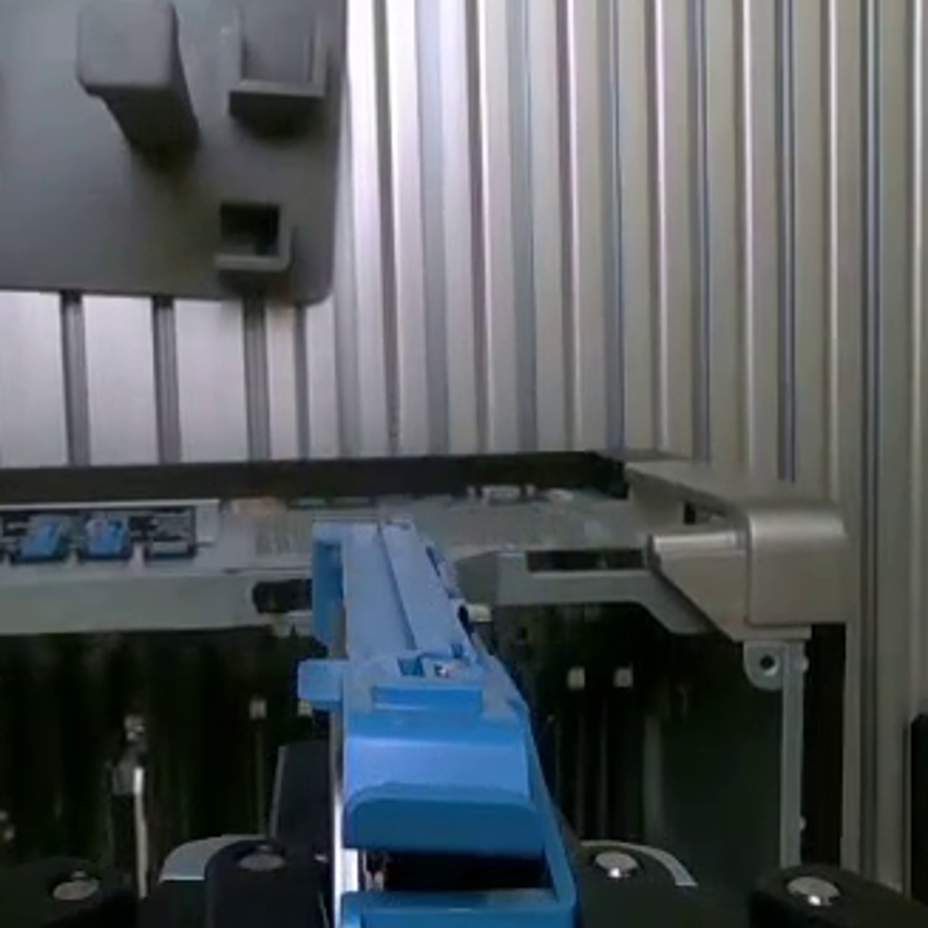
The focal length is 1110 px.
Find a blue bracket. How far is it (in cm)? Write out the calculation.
Location: (441, 781)
Opposite edges: (338, 820), (545, 789)
Apparent size = sqrt((545 - 338)^2 + (820 - 789)^2) = 209 px
Actual size ≈ 2.0 cm
Depth = focal length * actual size / apparent size = 1110 * 2.0 / 209 = 10.6 cm
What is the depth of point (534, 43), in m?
0.48
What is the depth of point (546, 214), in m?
0.49
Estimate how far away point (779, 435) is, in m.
0.50
